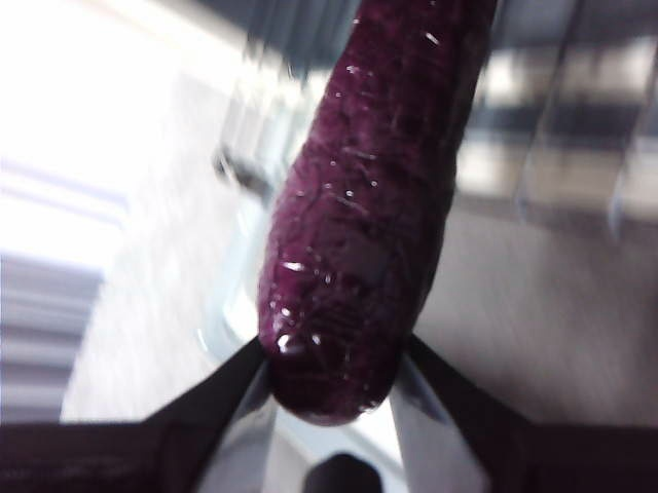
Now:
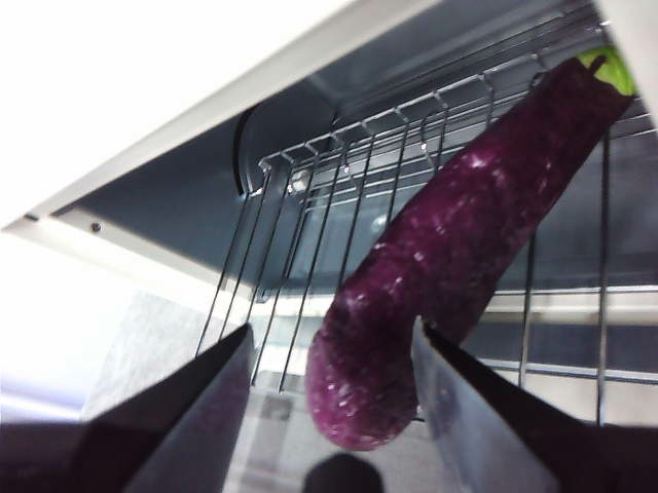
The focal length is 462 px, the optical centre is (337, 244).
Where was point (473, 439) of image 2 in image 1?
on the gripper
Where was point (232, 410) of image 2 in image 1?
on the gripper
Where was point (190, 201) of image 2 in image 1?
out of view
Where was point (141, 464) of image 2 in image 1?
on the gripper
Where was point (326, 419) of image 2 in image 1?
moved
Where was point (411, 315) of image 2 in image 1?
moved
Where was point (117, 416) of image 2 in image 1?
on the gripper
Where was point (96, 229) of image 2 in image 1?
out of view
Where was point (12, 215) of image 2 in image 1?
out of view
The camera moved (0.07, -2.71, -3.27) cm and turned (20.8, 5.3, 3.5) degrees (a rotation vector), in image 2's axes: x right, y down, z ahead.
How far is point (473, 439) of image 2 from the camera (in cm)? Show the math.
In image 1: it moves with the camera, so can't triangulate
Depth ≈ 9.3 cm
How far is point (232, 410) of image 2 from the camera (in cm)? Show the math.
In image 1: it moves with the camera, so can't triangulate
Depth ≈ 11.0 cm
